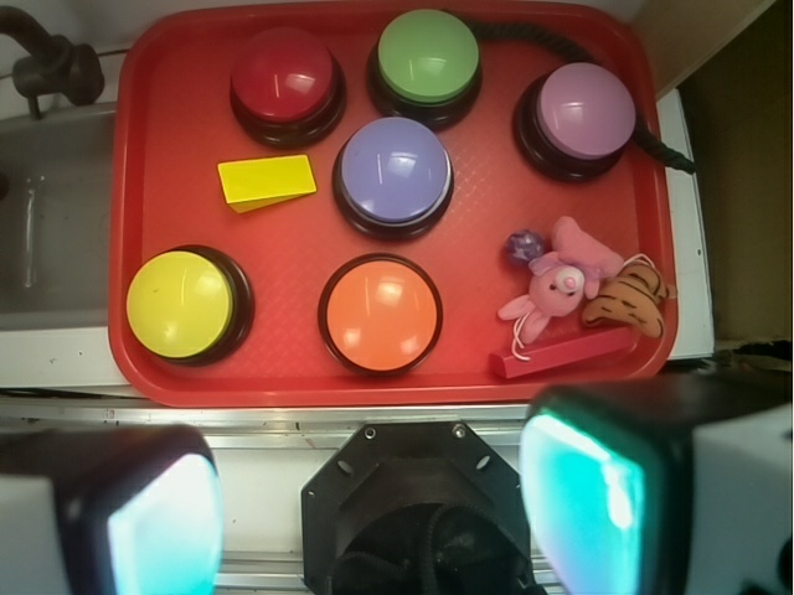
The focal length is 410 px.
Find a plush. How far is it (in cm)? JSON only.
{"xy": [555, 285], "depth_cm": 27.4}
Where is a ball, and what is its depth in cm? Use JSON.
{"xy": [524, 246], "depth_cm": 27.5}
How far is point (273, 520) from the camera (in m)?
0.285
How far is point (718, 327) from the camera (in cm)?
30.0
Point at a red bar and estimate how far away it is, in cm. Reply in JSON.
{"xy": [565, 356], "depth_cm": 27.8}
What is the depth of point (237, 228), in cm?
29.9
